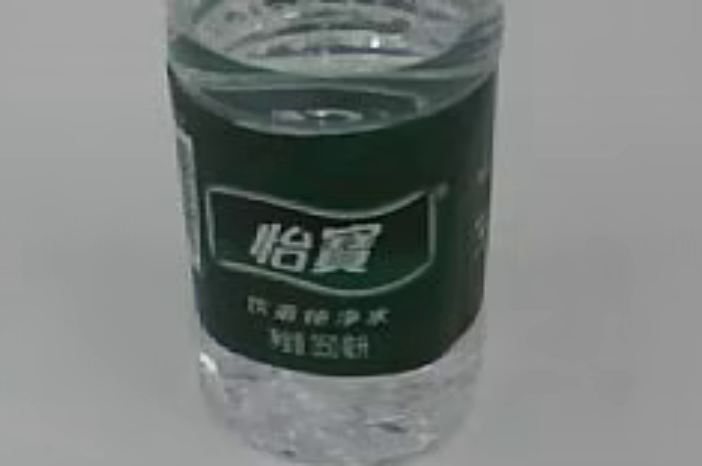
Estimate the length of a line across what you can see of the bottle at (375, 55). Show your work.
Real span: about 5.8 cm
Opposite edges: (165, 55), (500, 55)
Span in the image = 500 - 165 = 335 px
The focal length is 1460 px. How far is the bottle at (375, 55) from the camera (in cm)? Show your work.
Distance = focal length * real span / span in the image = 1460 * 5.8 / 335 = 25.3 cm
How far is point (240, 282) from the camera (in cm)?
27.2
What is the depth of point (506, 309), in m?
0.335
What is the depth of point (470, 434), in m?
0.304
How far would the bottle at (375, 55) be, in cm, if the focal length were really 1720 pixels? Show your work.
Distance = focal length * real span / span in the image = 1720 * 5.8 / 335 = 29.8 cm
